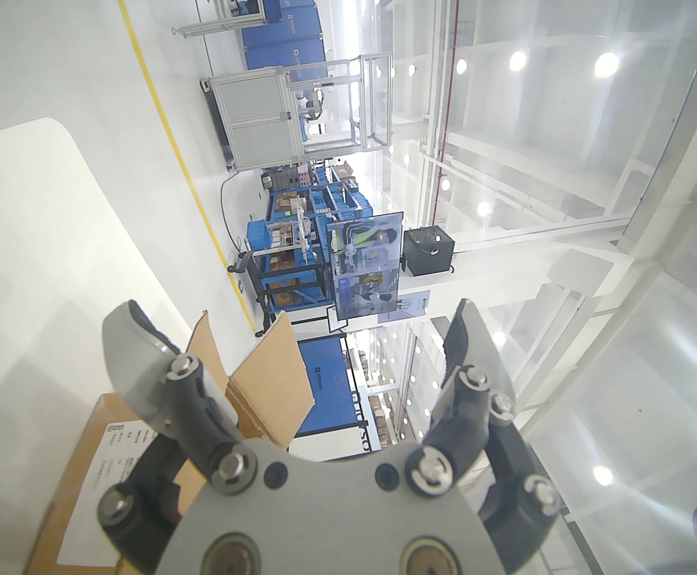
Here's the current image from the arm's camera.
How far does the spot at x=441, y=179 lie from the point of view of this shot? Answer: About 786.8 centimeters.
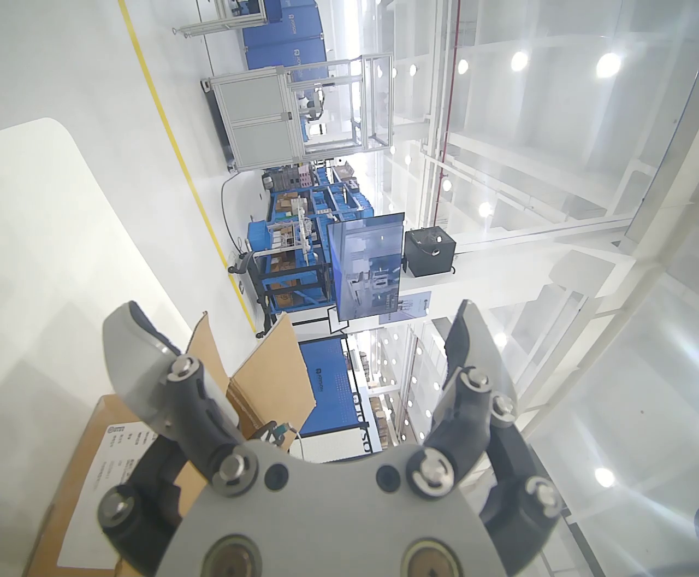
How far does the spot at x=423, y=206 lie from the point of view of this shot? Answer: About 808.4 centimeters.
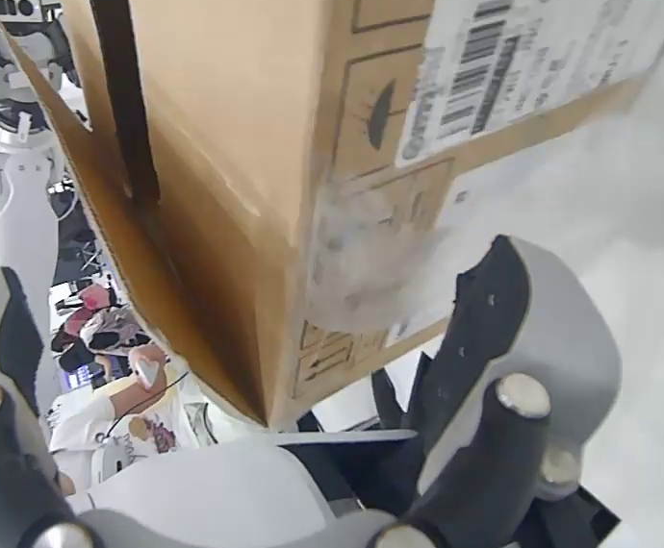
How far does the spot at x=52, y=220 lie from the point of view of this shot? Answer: About 52.5 centimeters.
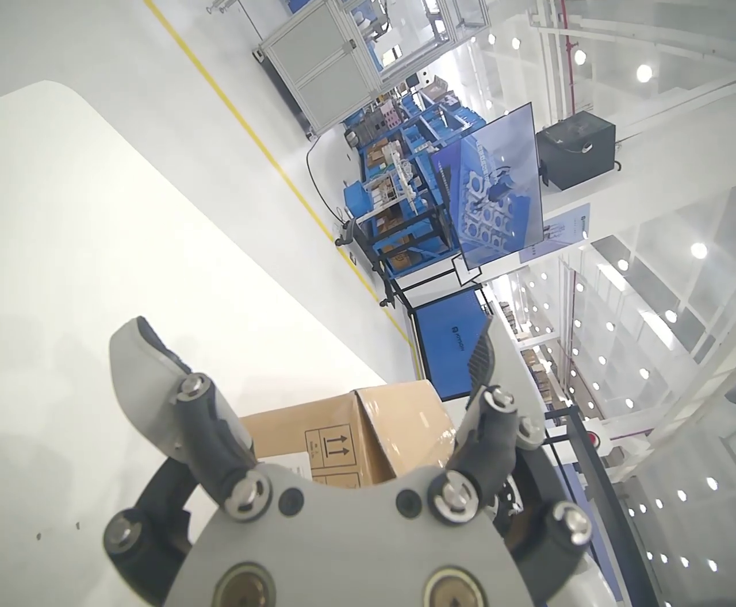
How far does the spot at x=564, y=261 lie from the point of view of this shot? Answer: About 517.9 centimeters.
